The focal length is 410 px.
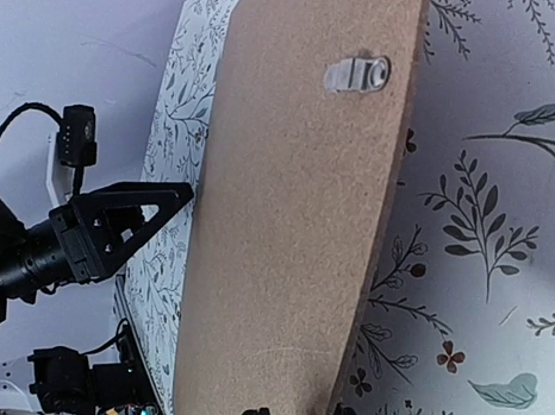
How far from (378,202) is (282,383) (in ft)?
0.23

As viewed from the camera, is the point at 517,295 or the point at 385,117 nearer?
the point at 385,117

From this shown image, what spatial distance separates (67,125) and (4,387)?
1.142 ft

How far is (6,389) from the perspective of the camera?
0.39 metres

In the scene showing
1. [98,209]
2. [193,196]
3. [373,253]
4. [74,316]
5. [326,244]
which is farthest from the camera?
[74,316]

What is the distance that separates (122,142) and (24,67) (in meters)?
0.19

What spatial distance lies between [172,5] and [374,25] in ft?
1.74

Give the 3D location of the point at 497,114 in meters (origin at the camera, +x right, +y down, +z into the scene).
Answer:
(0.081, -0.035, 0.132)

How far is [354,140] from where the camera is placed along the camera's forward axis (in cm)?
10.5

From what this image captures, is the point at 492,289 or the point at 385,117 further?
the point at 492,289

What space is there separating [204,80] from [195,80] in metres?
0.03

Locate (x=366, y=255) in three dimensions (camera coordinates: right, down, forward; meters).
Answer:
(0.020, 0.011, 0.092)

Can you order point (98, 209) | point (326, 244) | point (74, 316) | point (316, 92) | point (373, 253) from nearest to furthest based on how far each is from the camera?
point (373, 253) < point (326, 244) < point (316, 92) < point (98, 209) < point (74, 316)

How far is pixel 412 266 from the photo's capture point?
16.2cm

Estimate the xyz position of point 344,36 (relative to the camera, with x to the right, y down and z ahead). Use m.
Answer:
(0.021, -0.054, 0.118)

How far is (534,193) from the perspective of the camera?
0.12 meters

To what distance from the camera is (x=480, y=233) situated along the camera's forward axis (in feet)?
0.45

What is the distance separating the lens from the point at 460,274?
142mm

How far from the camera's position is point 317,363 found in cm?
10.3

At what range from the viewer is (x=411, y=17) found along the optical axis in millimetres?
85

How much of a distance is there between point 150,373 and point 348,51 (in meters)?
0.49

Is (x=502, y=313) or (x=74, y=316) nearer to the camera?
(x=502, y=313)

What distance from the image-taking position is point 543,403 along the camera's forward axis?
10.5cm
